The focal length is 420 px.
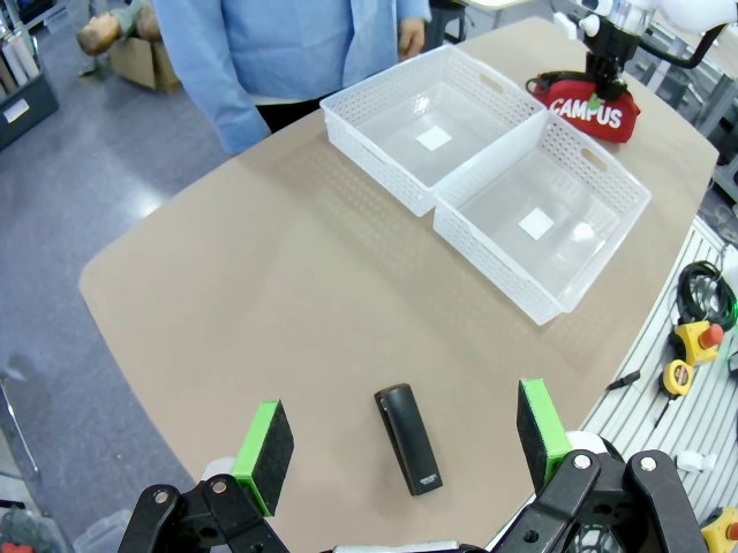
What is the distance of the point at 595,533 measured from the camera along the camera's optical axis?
47.9 cm

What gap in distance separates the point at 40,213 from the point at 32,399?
0.930 metres

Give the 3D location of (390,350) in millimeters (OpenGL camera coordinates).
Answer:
(23, -77, -475)

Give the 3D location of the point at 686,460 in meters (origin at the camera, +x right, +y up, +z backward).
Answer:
(0.536, -0.300, -0.517)

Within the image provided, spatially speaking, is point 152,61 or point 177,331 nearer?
point 177,331

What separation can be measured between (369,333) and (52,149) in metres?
2.342

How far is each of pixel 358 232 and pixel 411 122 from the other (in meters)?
0.232

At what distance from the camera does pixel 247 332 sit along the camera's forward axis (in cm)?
47.2

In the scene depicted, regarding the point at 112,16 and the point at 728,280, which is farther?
the point at 112,16

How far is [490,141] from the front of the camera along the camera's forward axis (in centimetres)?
63.9

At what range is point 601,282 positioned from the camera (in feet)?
1.765

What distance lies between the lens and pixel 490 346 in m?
0.485

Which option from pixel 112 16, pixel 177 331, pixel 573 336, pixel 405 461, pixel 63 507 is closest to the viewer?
pixel 405 461

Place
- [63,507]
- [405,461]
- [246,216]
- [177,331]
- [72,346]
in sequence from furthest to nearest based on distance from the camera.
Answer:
[72,346] > [63,507] > [246,216] > [177,331] > [405,461]

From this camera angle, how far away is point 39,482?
3.450 feet

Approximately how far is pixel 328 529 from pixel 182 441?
18.4 cm

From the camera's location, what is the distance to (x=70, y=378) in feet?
4.092

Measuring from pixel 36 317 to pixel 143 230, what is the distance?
1366 mm

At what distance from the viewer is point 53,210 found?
158.9 centimetres

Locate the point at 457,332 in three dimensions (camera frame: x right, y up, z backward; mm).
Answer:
(104, -59, -490)

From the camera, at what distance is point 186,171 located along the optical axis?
1.727 meters

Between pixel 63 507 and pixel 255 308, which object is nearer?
pixel 255 308

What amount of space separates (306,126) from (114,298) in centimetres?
38.6
